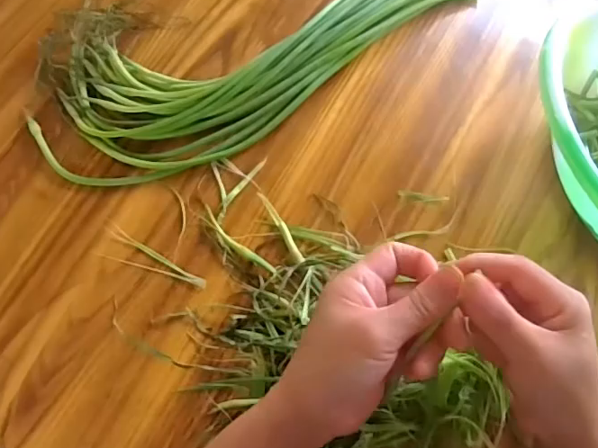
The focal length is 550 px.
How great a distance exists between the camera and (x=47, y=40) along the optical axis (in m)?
0.523

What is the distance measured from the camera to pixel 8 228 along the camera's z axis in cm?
43.6

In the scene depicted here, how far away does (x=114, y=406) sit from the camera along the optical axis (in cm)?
37.0

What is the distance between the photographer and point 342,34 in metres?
0.486

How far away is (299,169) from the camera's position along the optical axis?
44.6cm

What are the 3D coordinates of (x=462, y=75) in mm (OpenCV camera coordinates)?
(152, -143, 493)

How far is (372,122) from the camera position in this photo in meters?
0.466

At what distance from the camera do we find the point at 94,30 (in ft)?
1.640

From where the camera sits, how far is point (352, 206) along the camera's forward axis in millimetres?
428

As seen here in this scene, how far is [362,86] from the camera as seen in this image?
48.4 cm
